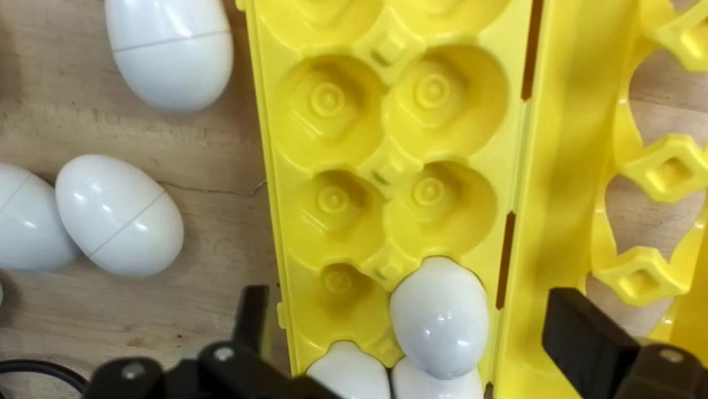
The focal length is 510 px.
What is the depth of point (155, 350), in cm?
30.3
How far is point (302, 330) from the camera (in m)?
0.253
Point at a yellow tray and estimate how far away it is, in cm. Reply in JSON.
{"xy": [448, 124], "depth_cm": 22.6}
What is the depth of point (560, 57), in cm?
20.5
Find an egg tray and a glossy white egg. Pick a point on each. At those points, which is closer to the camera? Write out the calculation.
Egg tray: at (389, 74), depth ≈ 19.2 cm
Glossy white egg: at (439, 299), depth ≈ 22.6 cm
Compare the depths: 19.2 < 22.6
Closer to the camera: egg tray
